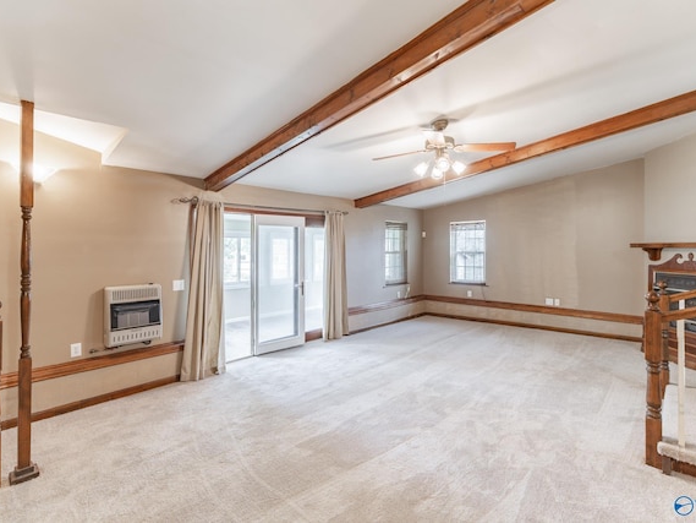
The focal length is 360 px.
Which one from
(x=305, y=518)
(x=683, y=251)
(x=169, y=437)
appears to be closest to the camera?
(x=305, y=518)

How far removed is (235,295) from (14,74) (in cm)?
574

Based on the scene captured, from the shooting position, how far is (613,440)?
2.85m

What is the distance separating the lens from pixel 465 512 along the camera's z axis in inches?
83.2

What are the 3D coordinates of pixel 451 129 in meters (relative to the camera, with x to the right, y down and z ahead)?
(1.13, -1.43, 3.83)

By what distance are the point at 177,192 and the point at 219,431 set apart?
280 cm

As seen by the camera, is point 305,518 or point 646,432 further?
point 646,432

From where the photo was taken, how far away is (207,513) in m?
2.17

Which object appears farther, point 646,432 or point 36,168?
point 36,168

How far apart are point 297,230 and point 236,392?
2.66m

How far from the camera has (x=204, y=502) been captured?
227cm

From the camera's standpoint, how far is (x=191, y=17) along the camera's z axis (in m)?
1.92

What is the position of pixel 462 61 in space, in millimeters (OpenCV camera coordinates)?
(843, -1455, 2581)

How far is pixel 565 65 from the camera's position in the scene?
2.74 meters

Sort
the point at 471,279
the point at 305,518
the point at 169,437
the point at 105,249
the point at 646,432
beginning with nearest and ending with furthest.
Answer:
the point at 305,518 → the point at 646,432 → the point at 169,437 → the point at 105,249 → the point at 471,279

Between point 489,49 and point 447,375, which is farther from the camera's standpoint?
point 447,375

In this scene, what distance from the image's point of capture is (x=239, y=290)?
7778mm

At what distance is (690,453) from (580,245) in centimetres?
467

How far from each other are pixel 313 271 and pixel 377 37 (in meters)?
4.98

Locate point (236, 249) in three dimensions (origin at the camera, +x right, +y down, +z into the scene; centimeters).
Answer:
(-247, -27, 805)

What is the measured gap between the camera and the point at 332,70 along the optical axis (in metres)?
2.52

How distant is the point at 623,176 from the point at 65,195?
25.3ft

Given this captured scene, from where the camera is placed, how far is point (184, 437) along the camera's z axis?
306 centimetres
